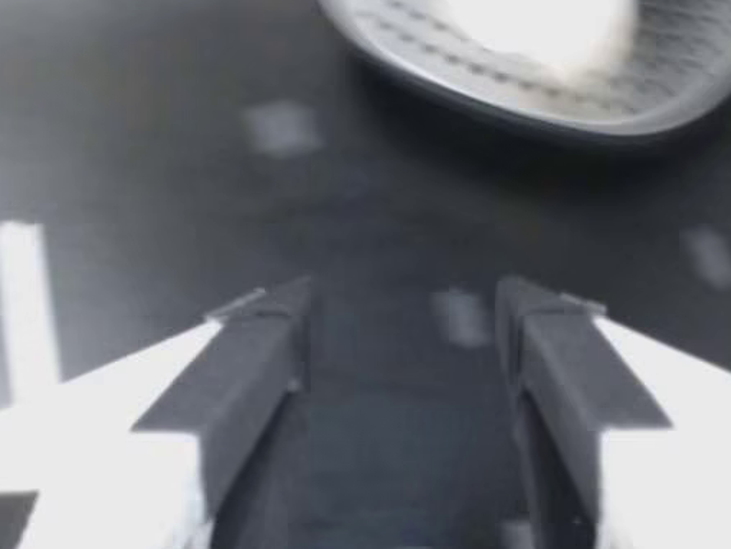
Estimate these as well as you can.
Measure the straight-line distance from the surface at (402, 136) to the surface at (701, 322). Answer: Approximately 5.1 inches.
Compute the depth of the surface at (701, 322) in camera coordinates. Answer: Approximately 12.4 inches.
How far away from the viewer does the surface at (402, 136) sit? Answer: Approximately 13.9 inches.
